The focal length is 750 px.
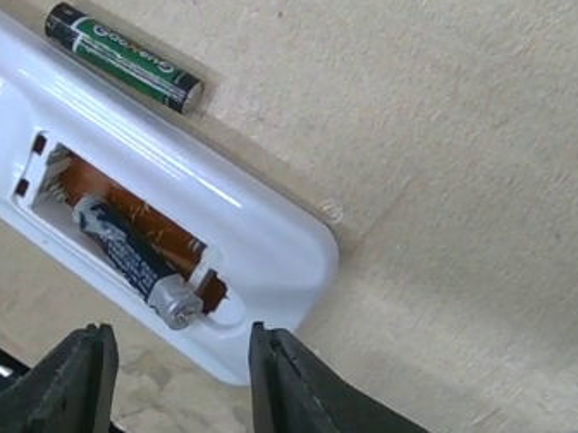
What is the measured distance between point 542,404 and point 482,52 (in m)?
0.08

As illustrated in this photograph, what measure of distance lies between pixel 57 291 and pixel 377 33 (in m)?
0.12

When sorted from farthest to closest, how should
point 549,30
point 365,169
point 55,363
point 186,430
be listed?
point 186,430
point 365,169
point 549,30
point 55,363

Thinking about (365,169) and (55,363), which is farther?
(365,169)

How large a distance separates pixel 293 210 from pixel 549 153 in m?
0.06

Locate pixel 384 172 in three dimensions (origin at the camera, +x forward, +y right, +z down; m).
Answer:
(0.177, 0.021, -0.010)

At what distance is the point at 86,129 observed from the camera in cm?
17.5

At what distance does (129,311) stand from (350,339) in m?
0.06

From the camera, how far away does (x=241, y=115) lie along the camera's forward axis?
0.603ft

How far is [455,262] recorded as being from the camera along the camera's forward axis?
0.588 feet

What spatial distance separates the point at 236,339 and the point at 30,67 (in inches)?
3.30

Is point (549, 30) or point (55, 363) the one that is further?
point (549, 30)

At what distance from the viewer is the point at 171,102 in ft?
0.59

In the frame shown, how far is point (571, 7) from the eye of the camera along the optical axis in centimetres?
15.5

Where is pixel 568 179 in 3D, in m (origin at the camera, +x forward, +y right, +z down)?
(0.166, 0.058, -0.008)

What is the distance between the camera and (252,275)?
0.573 feet

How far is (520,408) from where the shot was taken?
18.6cm

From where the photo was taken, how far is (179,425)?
220 millimetres

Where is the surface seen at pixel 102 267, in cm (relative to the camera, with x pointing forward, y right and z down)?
(18.5, -4.8, 1.3)

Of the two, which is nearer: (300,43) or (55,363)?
(55,363)

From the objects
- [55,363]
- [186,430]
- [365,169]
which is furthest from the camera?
[186,430]

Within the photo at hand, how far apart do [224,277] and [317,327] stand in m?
0.03

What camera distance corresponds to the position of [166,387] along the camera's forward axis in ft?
0.71
